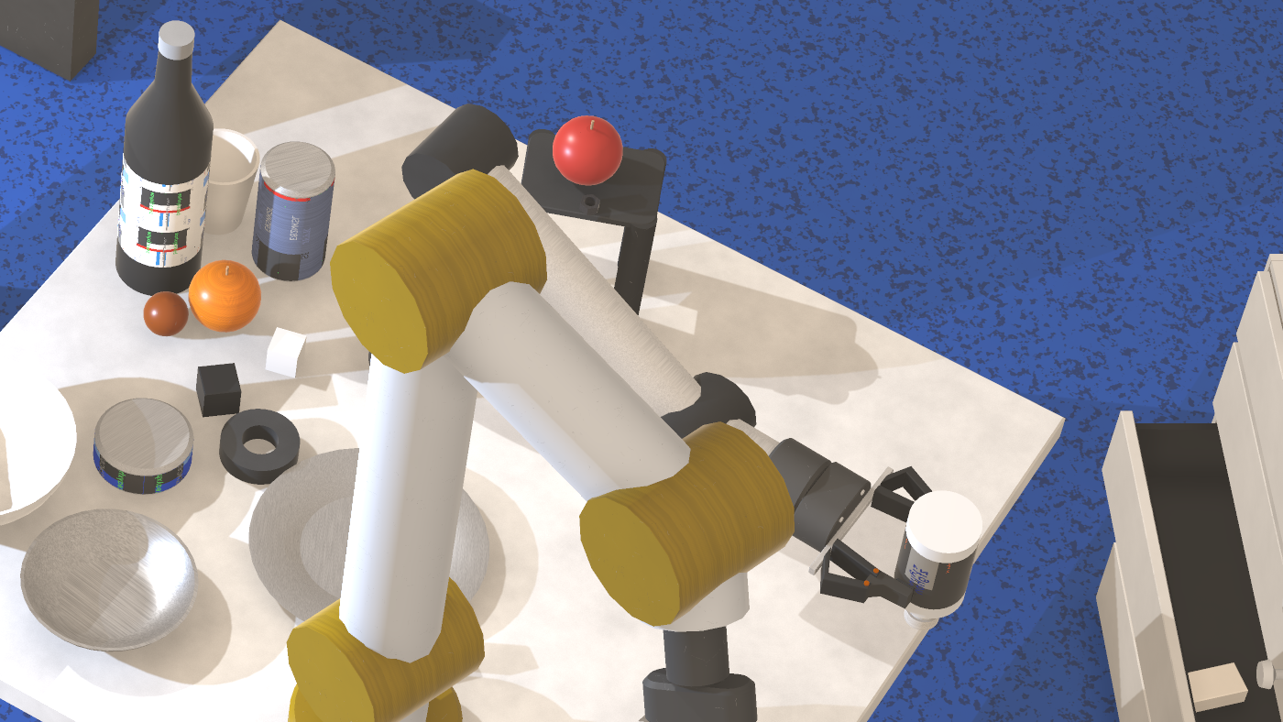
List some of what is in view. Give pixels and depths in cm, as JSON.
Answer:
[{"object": "cup", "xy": [229, 180], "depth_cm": 448.1}]

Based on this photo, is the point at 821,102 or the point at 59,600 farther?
the point at 821,102

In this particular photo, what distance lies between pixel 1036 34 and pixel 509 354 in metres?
2.122

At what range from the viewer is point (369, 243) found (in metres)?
3.633

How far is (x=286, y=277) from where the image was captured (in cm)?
443.6

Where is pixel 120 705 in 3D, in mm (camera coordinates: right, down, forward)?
(-433, 286, 4130)

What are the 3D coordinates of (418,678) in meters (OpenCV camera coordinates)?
(-0.180, 0.256, 4.005)

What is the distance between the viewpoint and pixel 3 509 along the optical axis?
13.896 feet

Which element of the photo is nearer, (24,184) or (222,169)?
(222,169)

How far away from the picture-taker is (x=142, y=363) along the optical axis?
171.85 inches

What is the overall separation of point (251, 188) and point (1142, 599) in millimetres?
994

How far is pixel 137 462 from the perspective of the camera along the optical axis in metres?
4.250

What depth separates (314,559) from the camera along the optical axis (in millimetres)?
4247

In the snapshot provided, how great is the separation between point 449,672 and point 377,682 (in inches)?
3.00

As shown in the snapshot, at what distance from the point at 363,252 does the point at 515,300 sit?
11.9 cm

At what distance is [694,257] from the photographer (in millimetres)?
4526

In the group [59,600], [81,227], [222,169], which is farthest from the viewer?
[81,227]

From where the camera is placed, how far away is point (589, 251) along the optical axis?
4.514 m
